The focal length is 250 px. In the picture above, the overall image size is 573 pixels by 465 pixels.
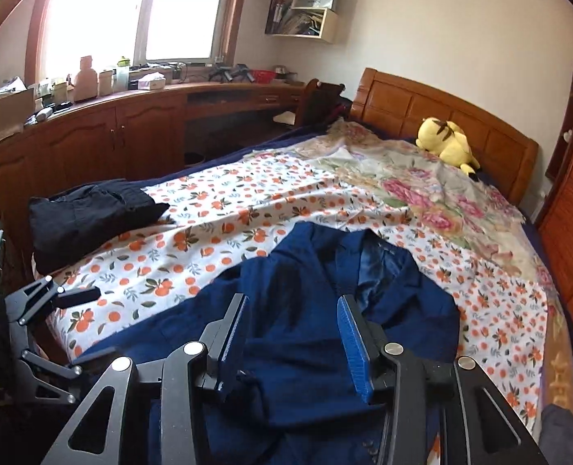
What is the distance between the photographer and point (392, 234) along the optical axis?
652mm

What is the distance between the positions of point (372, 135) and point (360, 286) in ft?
4.209

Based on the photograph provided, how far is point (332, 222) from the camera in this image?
650 mm

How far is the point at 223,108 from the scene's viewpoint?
132.4 cm

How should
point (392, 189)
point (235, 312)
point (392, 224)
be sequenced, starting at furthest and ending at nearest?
point (392, 189)
point (392, 224)
point (235, 312)

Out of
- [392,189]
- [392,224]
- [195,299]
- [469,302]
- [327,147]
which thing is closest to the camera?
[195,299]

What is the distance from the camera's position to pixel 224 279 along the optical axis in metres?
0.432

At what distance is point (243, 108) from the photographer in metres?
1.440

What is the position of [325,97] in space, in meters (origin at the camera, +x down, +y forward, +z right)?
(-0.792, 1.333, 0.225)

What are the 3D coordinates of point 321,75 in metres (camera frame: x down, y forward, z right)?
(-1.319, 1.824, 0.288)

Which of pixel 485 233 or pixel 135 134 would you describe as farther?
pixel 135 134

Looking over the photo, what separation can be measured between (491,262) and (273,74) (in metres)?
1.797

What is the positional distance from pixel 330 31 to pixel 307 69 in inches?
16.99

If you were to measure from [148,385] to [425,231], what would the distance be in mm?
794

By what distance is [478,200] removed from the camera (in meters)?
1.025

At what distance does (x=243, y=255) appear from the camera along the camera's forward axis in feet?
1.663

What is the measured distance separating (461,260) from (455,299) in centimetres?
18.2

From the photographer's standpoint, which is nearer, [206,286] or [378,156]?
[206,286]

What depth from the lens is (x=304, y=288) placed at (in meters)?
0.448

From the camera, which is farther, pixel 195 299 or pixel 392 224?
pixel 392 224

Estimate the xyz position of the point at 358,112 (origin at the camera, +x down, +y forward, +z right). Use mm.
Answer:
(-880, 1667, 526)

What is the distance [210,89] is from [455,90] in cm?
160.2

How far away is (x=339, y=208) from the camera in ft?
2.332
